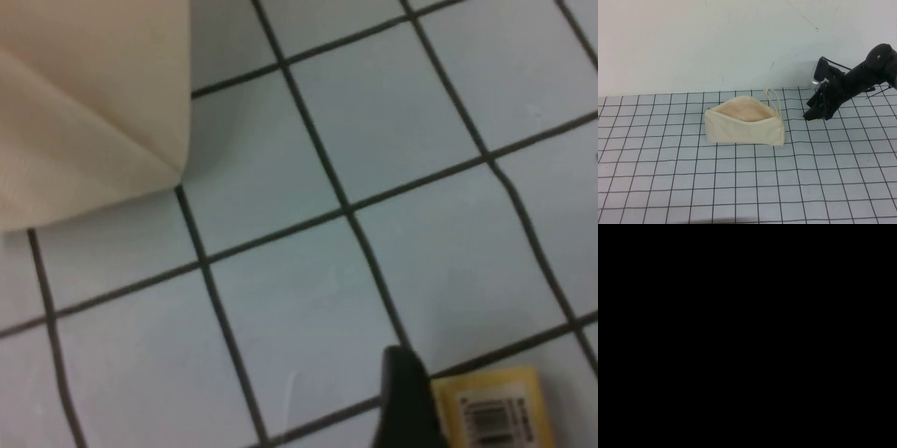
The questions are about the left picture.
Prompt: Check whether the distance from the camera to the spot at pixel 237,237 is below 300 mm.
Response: yes

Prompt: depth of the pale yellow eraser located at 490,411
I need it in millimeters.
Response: 149 mm, roughly.

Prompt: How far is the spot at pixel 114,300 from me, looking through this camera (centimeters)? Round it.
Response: Looks like 16 cm.

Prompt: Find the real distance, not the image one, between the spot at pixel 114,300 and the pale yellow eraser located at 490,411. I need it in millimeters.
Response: Close to 107 mm.

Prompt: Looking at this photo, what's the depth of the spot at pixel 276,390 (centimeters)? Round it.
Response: Approximately 16 cm.

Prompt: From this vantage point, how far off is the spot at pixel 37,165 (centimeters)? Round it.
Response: I'd estimate 13 cm.

